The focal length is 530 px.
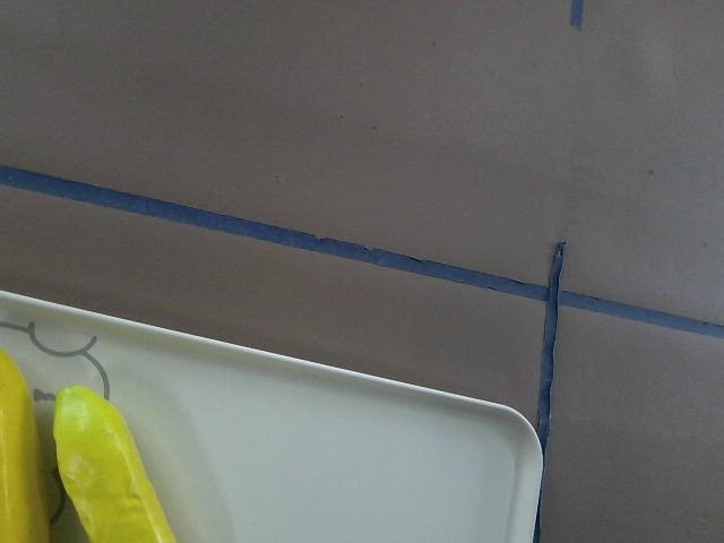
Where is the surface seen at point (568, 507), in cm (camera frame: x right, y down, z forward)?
(13.3, 15.1, 34.0)

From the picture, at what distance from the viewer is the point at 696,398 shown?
384 mm

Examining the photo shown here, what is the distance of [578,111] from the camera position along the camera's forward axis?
1.268 ft

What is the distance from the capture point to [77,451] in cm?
23.2

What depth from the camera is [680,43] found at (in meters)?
0.43

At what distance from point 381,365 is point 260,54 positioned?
202 mm

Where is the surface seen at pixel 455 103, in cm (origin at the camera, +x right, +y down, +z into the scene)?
(6.3, -11.5, 35.5)

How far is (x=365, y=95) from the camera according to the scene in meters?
0.34

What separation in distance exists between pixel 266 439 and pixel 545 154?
267 mm

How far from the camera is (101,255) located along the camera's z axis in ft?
0.91

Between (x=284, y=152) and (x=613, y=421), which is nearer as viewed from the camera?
(x=284, y=152)

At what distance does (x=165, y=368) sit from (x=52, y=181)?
0.11m

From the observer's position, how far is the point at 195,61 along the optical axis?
1.004ft

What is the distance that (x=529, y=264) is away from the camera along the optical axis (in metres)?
0.36

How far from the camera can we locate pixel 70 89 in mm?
284

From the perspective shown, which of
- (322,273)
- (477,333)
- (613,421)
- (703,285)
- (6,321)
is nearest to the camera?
(6,321)

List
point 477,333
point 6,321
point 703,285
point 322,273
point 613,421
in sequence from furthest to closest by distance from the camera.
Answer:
1. point 703,285
2. point 613,421
3. point 477,333
4. point 322,273
5. point 6,321

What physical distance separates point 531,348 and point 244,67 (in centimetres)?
25.3

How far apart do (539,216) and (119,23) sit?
286 mm

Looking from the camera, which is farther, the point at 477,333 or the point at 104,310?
the point at 477,333

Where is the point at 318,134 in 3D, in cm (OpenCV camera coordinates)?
(-2.7, -8.6, 32.3)

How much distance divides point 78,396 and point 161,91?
17.1cm

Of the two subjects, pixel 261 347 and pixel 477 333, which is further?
pixel 477 333
